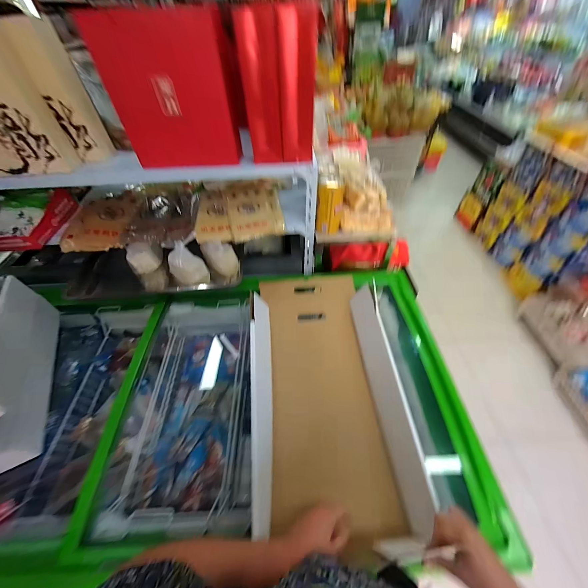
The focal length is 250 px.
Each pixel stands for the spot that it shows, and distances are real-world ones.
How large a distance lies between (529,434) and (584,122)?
6.237ft

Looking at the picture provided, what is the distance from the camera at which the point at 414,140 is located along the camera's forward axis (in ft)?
7.343

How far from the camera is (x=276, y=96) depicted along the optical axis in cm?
63.6

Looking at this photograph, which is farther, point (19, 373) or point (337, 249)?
point (337, 249)

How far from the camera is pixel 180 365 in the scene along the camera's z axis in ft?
3.416

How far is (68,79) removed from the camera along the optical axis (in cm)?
69.6

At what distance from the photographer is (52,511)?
0.731 meters

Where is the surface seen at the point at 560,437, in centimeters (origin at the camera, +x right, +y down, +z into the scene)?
(136.6, 73.6, 129.8)

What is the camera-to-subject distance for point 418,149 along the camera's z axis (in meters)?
2.301

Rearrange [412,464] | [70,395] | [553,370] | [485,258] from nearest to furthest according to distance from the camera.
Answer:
[412,464] < [70,395] < [553,370] < [485,258]

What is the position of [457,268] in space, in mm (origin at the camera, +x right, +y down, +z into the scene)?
(1488, -232, 2305)

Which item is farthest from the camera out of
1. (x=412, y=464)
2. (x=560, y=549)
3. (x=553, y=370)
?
(x=553, y=370)

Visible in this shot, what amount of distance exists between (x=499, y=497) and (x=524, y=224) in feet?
6.549

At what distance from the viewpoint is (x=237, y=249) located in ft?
3.028

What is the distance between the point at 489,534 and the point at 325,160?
1055 millimetres

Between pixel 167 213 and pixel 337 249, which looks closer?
pixel 167 213

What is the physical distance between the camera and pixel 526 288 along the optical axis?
1.792 meters

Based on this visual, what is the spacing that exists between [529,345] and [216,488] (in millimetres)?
1987

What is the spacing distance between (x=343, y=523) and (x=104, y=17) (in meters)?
1.134

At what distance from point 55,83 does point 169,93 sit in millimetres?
346

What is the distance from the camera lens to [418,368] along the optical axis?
0.741m

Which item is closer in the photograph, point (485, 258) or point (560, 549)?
point (560, 549)

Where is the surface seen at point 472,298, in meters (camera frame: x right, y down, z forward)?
(1.409, 0.033, 1.996)
